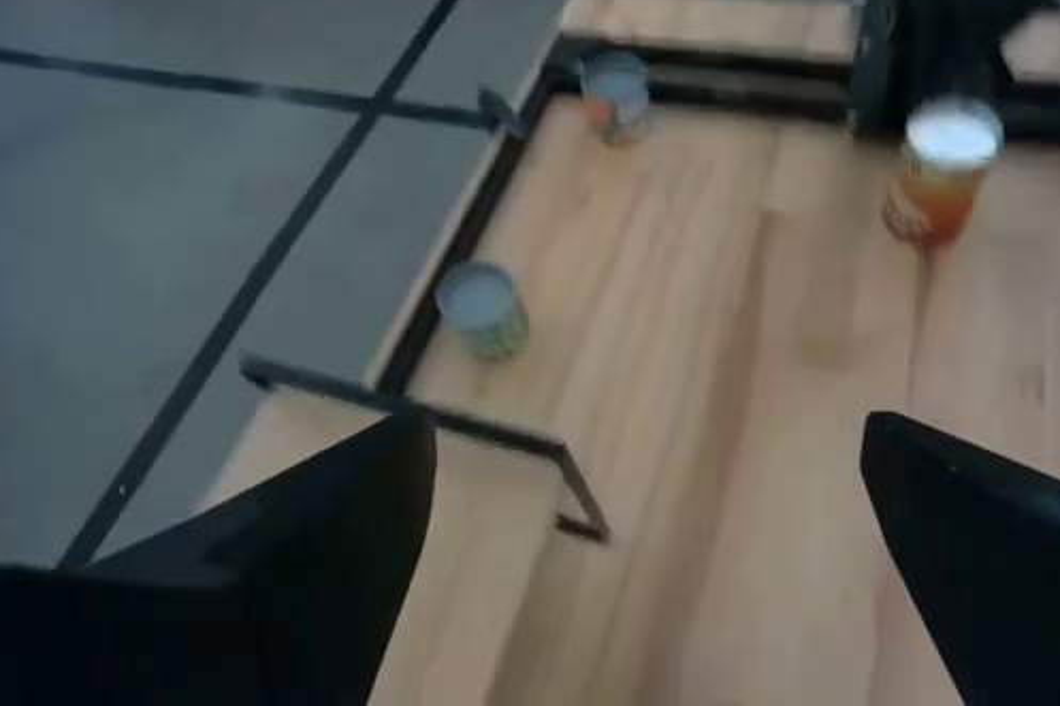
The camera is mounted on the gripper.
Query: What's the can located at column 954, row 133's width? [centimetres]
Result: Around 6 cm
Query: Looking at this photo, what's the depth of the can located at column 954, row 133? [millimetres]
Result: Around 513 mm
